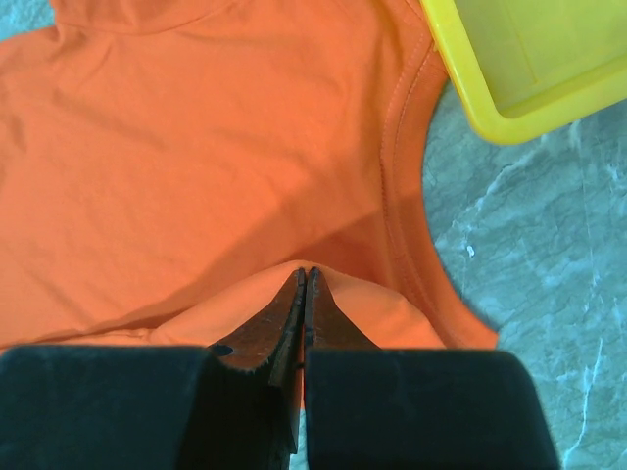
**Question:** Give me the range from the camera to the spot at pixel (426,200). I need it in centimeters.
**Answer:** About 25.0 centimeters

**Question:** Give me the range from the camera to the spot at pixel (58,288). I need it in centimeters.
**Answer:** About 33.4 centimeters

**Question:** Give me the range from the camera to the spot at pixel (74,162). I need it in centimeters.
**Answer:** About 30.0 centimeters

